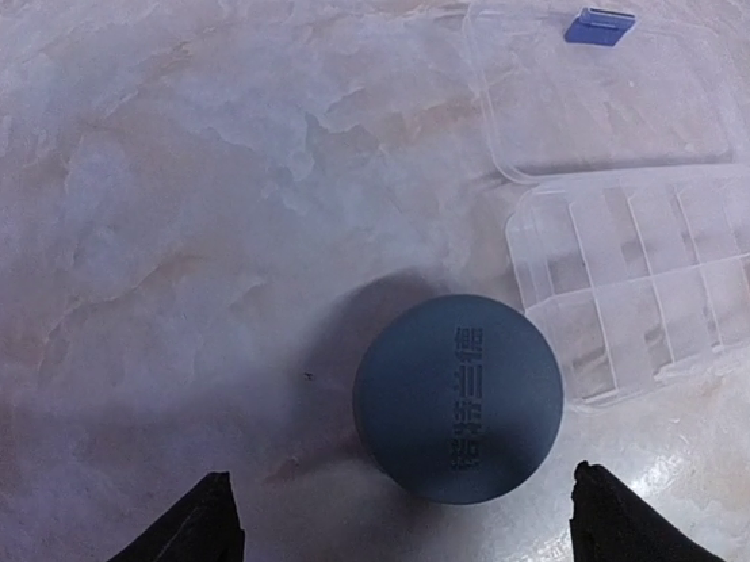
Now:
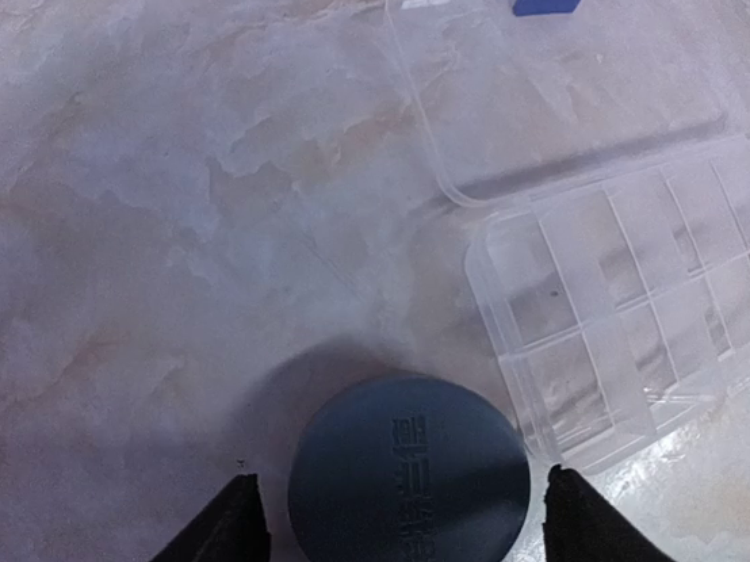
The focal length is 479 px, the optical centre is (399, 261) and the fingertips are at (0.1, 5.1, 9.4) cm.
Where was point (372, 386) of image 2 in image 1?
[444, 303]
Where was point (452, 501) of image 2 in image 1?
[498, 408]
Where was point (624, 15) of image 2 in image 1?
[656, 53]
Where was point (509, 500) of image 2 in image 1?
[546, 416]
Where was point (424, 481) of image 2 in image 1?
[477, 384]
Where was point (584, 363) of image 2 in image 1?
[595, 328]
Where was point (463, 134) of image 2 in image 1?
[519, 127]
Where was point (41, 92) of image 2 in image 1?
[147, 36]
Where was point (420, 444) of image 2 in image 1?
[476, 352]
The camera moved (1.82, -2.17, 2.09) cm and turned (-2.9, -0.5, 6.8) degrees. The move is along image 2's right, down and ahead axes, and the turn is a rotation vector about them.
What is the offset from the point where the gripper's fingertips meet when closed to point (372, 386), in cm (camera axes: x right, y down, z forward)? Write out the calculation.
Match in image 1: (444, 303)
Lens distortion: small
Without the rotation = (444, 303) rotated by (2.9, 0.5, -6.8) degrees = (451, 273)
Parallax in y = 273 - 386 = -113 px
Pixels from centre = 273 - 261 = 12 px
Depth = (focal length × move down - pixels from centre × move ahead) / parallax = (479 × (-2.17) - 12 × 2.09) / (-113) = (-1039.43 - 25.08) / (-113) = -1064.51 / (-113) = 9.4 cm
Right of the camera = (x - centre x) × depth / focal length = (372 - 399) × 9.4 / 479 = -0.5 cm
Down from the camera = (y - centre y) × depth / focal length = (386 - 261) × 9.4 / 479 = 2.5 cm
From the fingertips = (right, down, depth) - fingertips = (-0.5, 2.5, 9.4) - (0.1, 5.1, 9.4) = (-0.6, -2.6, 0.0) cm
Would closing now pinch that exact spot? no
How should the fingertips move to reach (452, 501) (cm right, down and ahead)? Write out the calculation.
Match in image 1: (498, 408)
Lens distortion: too large to triangulate
Estimated depth ≈ 8.9 cm
Right of the camera ≈ 1.1 cm
Down from the camera ≈ 4.9 cm
From the fingertips = (right, down, depth) - fingertips = (1.1, 4.9, 8.9) - (0.1, 5.1, 9.4) = (1.0, -0.2, -0.5) cm
Would closing now pinch that exact spot? yes
